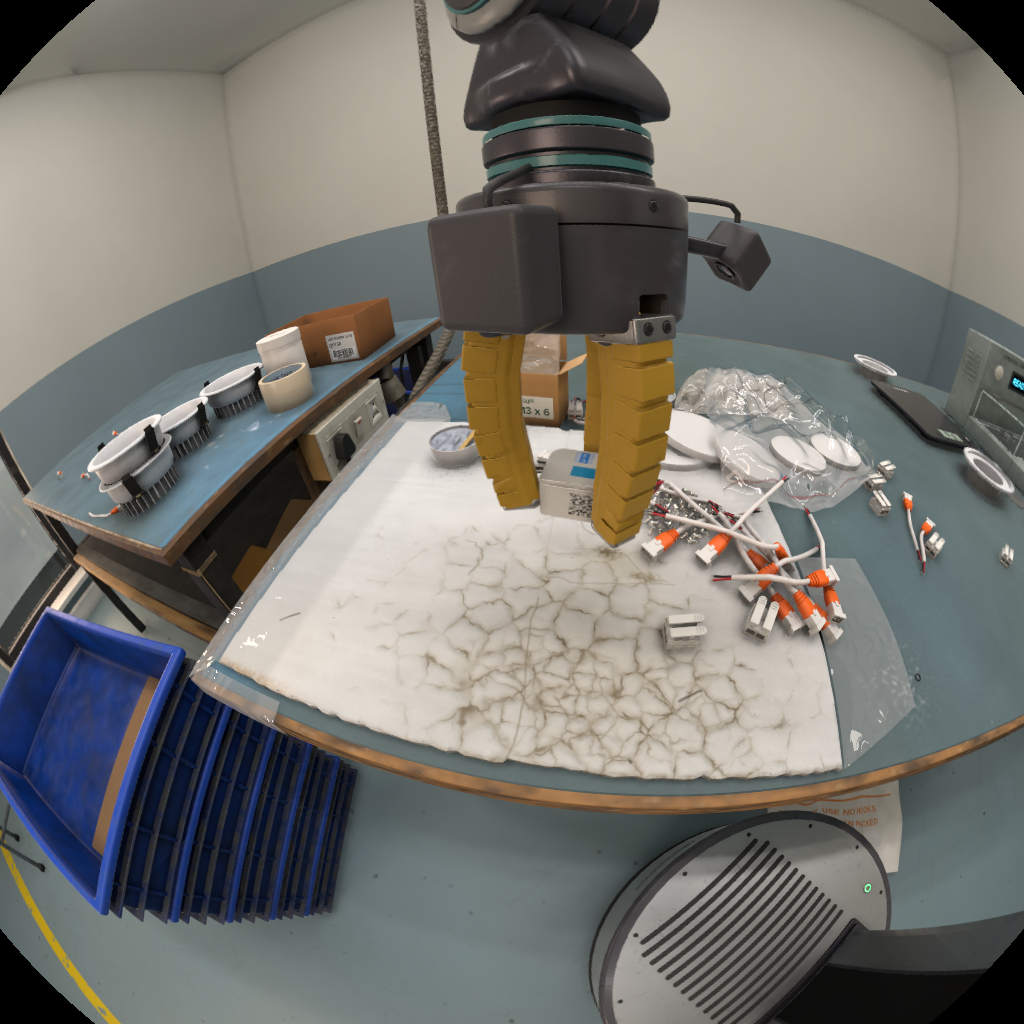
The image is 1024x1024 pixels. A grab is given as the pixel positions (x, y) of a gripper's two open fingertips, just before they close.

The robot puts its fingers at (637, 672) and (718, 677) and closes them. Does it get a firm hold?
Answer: No

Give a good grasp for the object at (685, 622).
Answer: [[678, 610], [682, 665]]

